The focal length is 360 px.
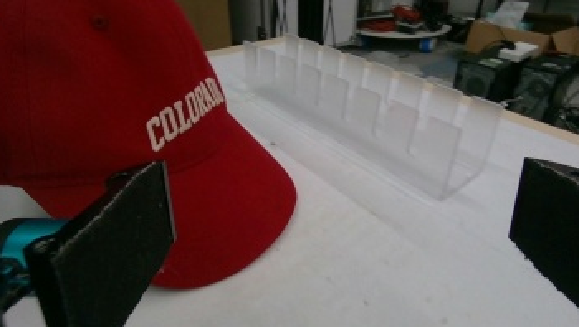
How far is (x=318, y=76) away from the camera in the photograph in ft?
1.16

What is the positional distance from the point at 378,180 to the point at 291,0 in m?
1.24

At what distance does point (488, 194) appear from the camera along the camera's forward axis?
29.2 centimetres

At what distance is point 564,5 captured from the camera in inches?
94.47

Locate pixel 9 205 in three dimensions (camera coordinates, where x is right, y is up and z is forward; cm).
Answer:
(-22.3, -3.4, 29.3)

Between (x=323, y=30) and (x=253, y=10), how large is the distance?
85.5cm

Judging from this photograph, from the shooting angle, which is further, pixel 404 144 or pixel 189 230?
pixel 404 144

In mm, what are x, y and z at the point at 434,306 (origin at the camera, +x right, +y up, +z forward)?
(85, -84, 208)

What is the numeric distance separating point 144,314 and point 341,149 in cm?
22.1

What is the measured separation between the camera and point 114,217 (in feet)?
0.21

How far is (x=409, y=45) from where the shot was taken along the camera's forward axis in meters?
2.88

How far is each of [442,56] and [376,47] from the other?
52.7cm

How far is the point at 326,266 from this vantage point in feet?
0.77

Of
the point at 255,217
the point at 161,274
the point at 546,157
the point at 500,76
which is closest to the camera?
the point at 161,274

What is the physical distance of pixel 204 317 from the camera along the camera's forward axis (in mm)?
207

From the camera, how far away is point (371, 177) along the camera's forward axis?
0.31 metres

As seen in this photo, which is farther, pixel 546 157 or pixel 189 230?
pixel 546 157

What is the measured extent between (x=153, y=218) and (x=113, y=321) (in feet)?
0.07

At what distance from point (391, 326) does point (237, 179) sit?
0.14 meters

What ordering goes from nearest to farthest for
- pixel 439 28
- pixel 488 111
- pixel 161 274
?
pixel 161 274
pixel 488 111
pixel 439 28

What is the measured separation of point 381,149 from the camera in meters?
0.32

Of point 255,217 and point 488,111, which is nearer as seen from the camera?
point 255,217

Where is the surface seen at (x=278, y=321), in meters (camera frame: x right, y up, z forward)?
(-0.006, -0.089, 0.204)
